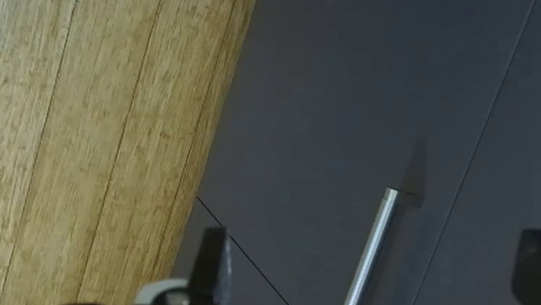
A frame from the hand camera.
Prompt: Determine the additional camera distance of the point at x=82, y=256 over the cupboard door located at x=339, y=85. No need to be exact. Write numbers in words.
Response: forty-one centimetres

